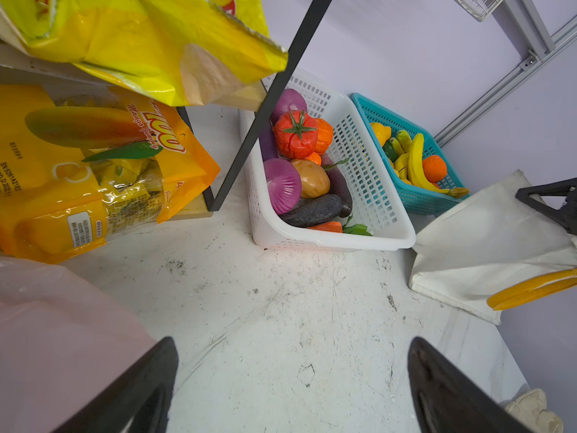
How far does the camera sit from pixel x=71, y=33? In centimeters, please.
10 centimeters
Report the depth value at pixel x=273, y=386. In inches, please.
11 inches
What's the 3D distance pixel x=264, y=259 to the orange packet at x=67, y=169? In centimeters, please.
22 centimeters
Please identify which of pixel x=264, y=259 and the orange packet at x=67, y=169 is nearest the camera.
The orange packet at x=67, y=169
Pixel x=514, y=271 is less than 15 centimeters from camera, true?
Nope
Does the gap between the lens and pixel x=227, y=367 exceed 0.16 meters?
Yep
